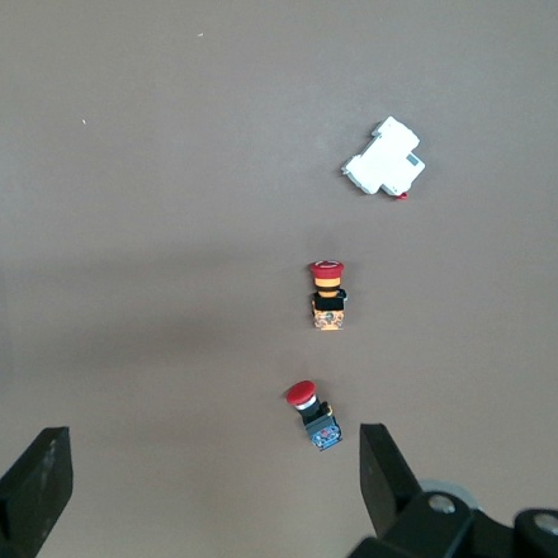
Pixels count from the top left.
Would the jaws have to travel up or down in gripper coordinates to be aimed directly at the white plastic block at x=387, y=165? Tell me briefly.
You'd move up.
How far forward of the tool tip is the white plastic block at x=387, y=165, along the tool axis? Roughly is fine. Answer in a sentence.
In the gripper's forward direction, the gap from the tips to the white plastic block at x=387, y=165 measures 39cm.
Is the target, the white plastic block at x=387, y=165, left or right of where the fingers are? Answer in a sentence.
From the hand's current position, the white plastic block at x=387, y=165 is to the right.
